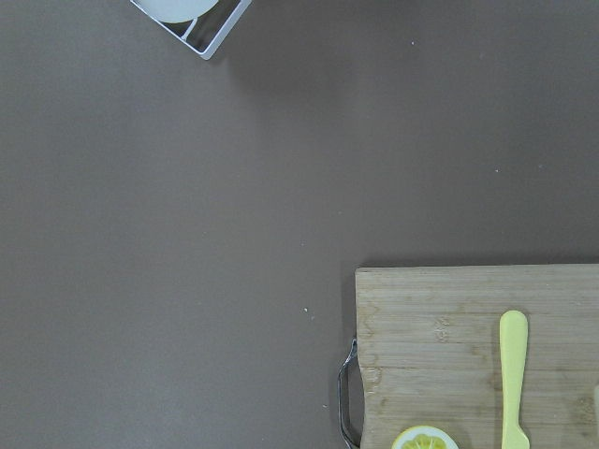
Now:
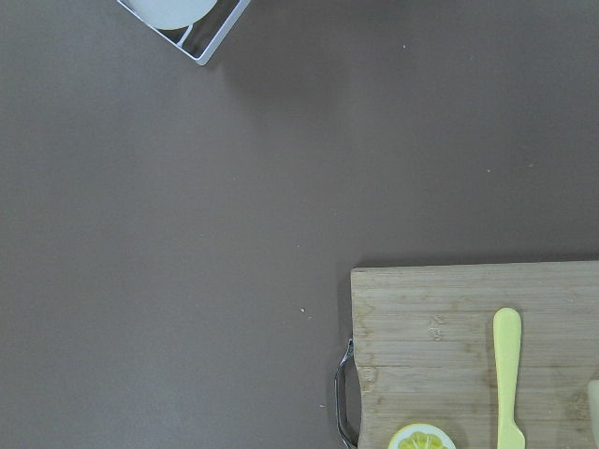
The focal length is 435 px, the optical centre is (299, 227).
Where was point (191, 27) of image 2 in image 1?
[196, 21]
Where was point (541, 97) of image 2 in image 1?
[552, 96]
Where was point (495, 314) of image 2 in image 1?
[502, 317]
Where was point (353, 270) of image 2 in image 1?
[358, 270]
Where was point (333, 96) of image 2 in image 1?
[340, 93]
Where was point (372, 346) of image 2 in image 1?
[377, 347]
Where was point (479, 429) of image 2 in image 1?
[483, 432]
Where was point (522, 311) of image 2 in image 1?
[529, 314]
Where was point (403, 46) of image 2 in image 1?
[412, 42]
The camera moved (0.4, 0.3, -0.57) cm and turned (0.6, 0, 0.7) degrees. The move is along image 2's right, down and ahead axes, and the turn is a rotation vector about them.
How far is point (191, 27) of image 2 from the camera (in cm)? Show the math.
Match in image 1: (196, 21)
Lens distortion: small
Without the rotation = (196, 21) rotated by (-0.6, 0, -0.7) degrees = (194, 28)
Disparity in x = 194 − 191 = 3 px, too small to triangulate
Depth by eye ≈ 41.1 cm
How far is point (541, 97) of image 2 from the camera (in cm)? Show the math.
Match in image 1: (552, 96)
Lens distortion: small
Without the rotation = (552, 96) rotated by (-0.6, 0, -0.7) degrees = (550, 98)
Disparity in x = 550 − 541 = 9 px, too small to triangulate
Depth by eye ≈ 37.9 cm
